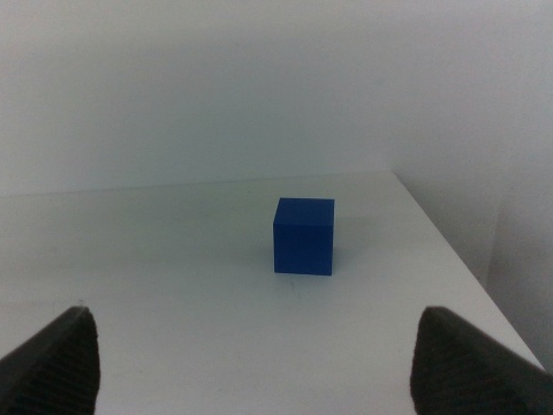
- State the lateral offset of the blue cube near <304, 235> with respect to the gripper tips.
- Right by 5.9 cm.
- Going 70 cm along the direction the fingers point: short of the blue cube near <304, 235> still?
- Nope.
